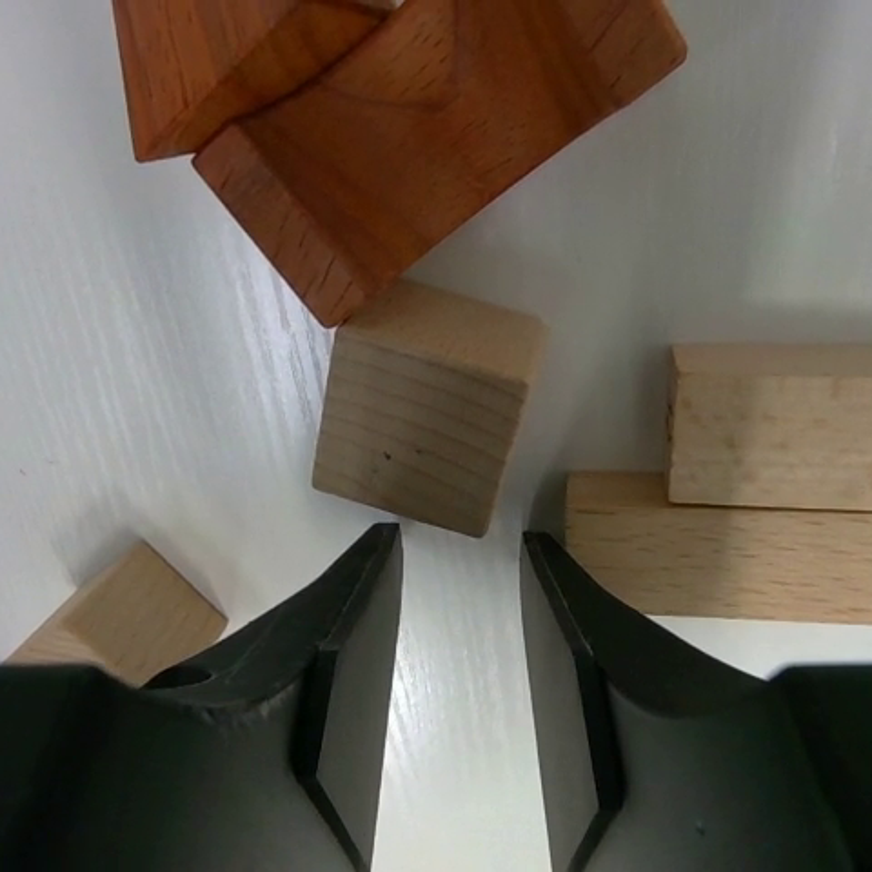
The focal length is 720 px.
### If you index the photo as a matrix with rows counted from the top, does the reddish-brown blocks near (420, 128) sit in a later row than the pale cube near (427, 406)?
no

### Cropping away the lower part of the picture bit by bit, which of the pale cube near (427, 406) or the reddish-brown blocks near (420, 128) is the last to remain?
the reddish-brown blocks

